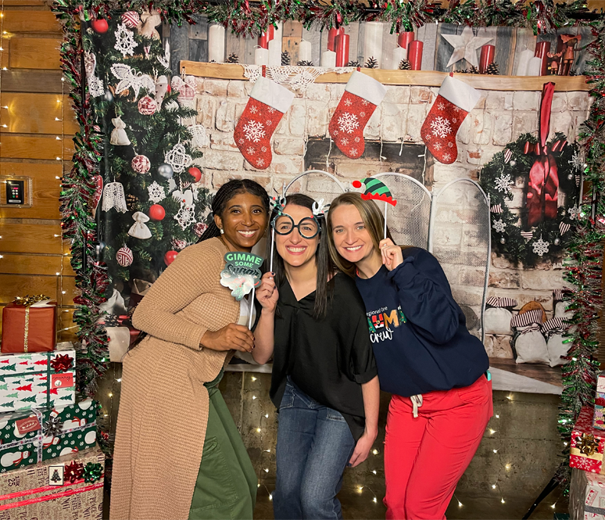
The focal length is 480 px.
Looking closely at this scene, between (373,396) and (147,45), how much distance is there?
2.21 meters

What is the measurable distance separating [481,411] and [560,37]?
2.05 meters

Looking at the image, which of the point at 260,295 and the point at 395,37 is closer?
the point at 260,295

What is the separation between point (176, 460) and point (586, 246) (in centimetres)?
236

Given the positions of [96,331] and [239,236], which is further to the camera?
[96,331]

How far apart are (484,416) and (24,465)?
215cm

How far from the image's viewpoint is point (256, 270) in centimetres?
209

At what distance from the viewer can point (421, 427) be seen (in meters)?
2.04

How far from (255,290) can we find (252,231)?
27 centimetres

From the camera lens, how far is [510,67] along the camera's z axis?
2.63 metres

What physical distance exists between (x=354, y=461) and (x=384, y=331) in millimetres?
592

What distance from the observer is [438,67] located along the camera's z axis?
8.66ft

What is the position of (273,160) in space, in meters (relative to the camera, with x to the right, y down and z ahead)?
(-0.16, -0.57, 2.74)

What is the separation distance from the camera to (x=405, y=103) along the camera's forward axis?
2.67 m

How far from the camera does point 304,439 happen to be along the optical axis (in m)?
2.10

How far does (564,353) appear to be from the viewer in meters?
2.73

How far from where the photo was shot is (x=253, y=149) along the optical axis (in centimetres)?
273

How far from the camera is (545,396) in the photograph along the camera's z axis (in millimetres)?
2889

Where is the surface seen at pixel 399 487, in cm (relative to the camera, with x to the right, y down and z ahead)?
(42, 98, 205)

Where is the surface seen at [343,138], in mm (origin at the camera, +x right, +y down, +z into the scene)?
(233, -693, 2703)

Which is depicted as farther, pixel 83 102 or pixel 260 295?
pixel 83 102
